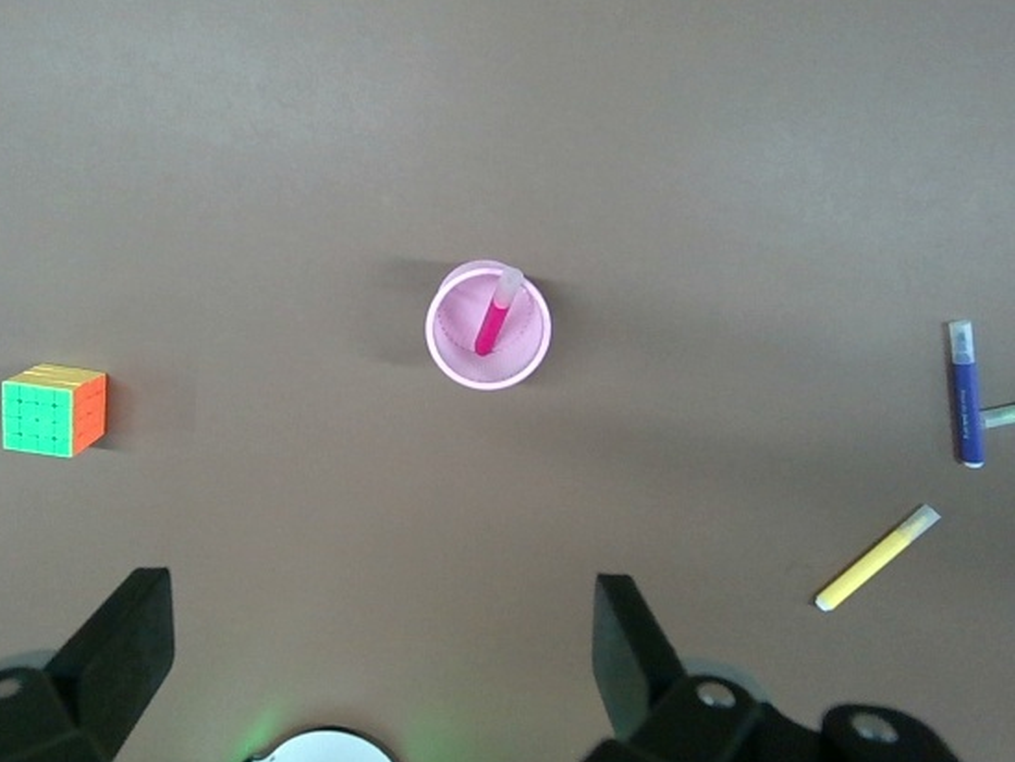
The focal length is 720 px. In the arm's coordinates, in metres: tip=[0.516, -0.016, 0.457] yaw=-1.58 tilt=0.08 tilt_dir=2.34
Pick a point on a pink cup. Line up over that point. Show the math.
Pink cup: at (457, 337)
Going straight down, the gripper lands at: (446, 348)
Gap right in the image ≈ 0.008 m
Gap up in the image ≈ 0.006 m
Image right, in the arm's axes = (cos(yaw), sin(yaw)) = (cos(-1.58), sin(-1.58)) = (-0.009, -1.000)
Image up, in the arm's axes = (-sin(yaw), cos(yaw)) = (1.000, -0.009)
Move = gap right × image right + gap up × image up = 0.008 × (-0.009, -1.000) + 0.006 × (1.000, -0.009) = (0.006, -0.008) m
Target = tip + move = (0.516, -0.016) + (0.006, -0.008) = (0.522, -0.024) m
Distance to move = √(0.006² + (-0.008)²) = 0.010 m
Already lined up (within 0.02 m)? 0.010 < 0.02, so yes
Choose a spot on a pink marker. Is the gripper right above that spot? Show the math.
Pink marker: at (507, 287)
Going straight down, the gripper lands at: (446, 348)
Gap right in the image ≈ 0.047 m
Gap up in the image ≈ 0.051 m
Image right, in the arm's axes = (cos(yaw), sin(yaw)) = (cos(-1.58), sin(-1.58)) = (-0.009, -1.000)
Image up, in the arm's axes = (-sin(yaw), cos(yaw)) = (1.000, -0.009)
Move = gap right × image right + gap up × image up = 0.047 × (-0.009, -1.000) + 0.051 × (1.000, -0.009) = (0.051, -0.047) m
Target = tip + move = (0.516, -0.016) + (0.051, -0.047) = (0.567, -0.063) m
Distance to move = √(0.051² + (-0.047)²) = 0.069 m
Lined up (within 0.02 m)? 0.069 ≥ 0.02, so no
